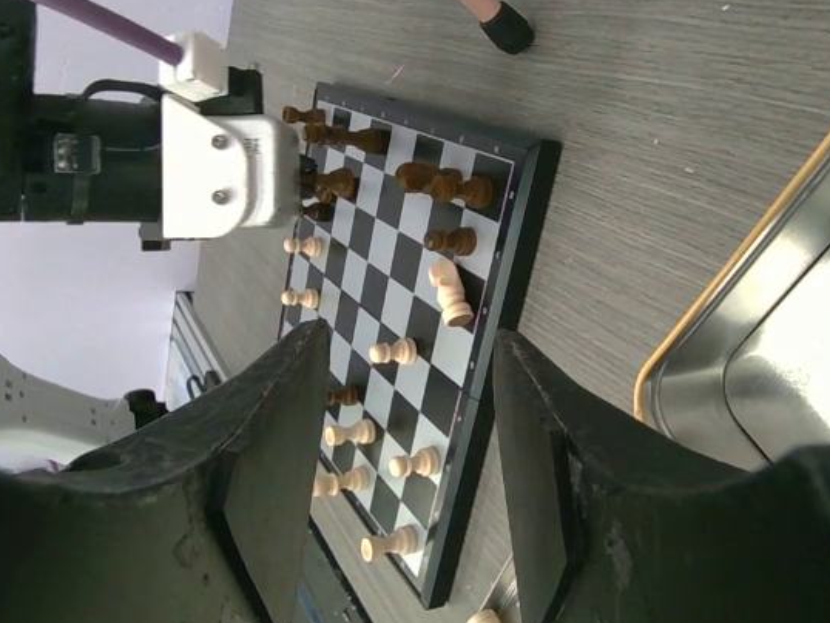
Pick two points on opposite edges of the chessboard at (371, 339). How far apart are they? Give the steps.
Real size ≈ 26.0 cm
Edges: (333, 494), (429, 108)
Size in the image = √((429 - 333)² + (494 - 108)²) = 398 px
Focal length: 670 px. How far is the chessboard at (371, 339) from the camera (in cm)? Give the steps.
Depth = focal length · real size / size in the image = 670 · 26.0 / 398 = 43.8 cm
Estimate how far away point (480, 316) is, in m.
0.360
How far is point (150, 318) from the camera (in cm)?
98.4
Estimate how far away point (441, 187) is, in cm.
34.3
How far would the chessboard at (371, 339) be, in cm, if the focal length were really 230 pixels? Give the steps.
Depth = focal length · real size / size in the image = 230 · 26.0 / 398 = 15.0 cm
